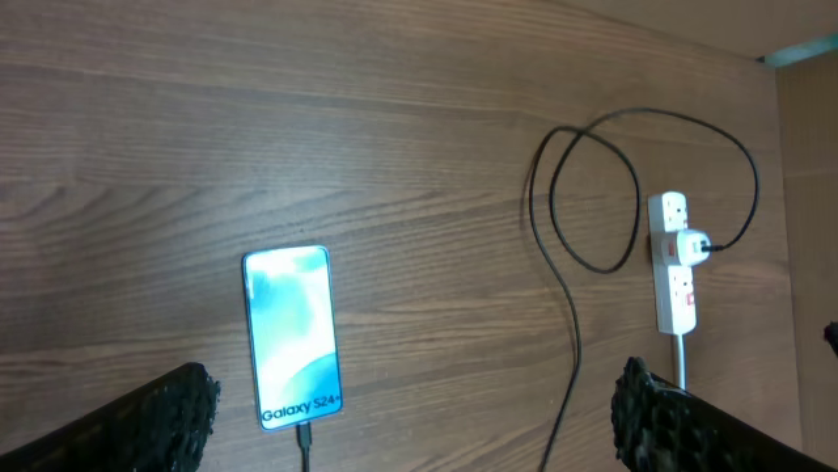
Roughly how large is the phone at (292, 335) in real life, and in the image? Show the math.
Physical size ~ 15.8 cm
Opposite edges: (284, 248), (301, 422)
Size in pixels = sqrt((301 - 284)**2 + (422 - 248)**2) = 175 px
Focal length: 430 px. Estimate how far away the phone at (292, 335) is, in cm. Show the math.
Depth = focal length * physical size / size in pixels = 430 * 15.8 / 175 = 38.8 cm
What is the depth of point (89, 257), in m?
0.33
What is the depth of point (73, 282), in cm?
32.2
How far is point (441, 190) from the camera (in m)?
0.47
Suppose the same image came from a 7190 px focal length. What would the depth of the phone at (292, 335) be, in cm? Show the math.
Depth = focal length * physical size / size in pixels = 7190 * 15.8 / 175 = 649.2 cm
